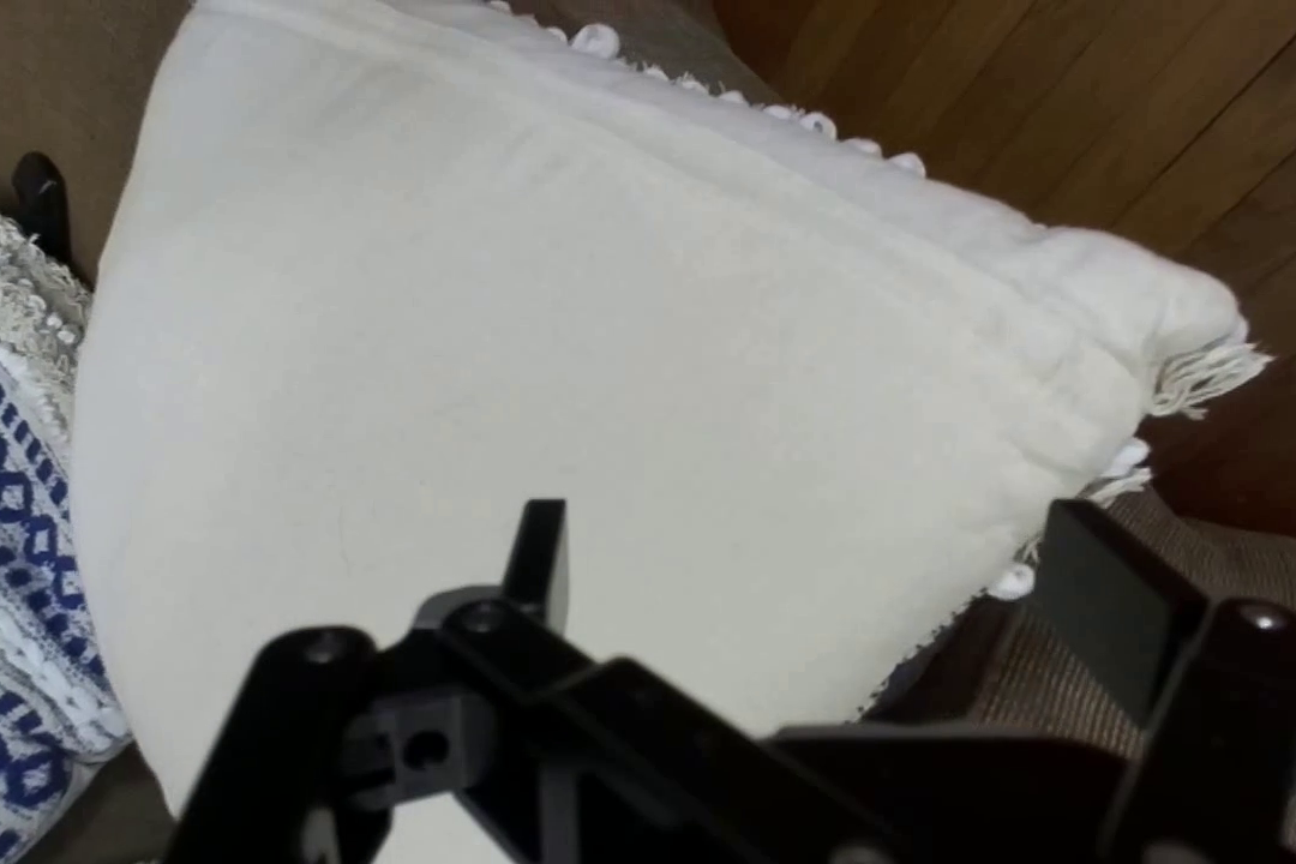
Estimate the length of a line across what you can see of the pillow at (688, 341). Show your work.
True size ≈ 46.4 cm
Opposite edges: (77, 417), (1208, 277)
Apparent size = √((1208 - 77)² + (417 - 277)²) = 1140 px
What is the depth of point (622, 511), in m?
0.275
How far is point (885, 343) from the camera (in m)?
0.260
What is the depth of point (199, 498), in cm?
34.7
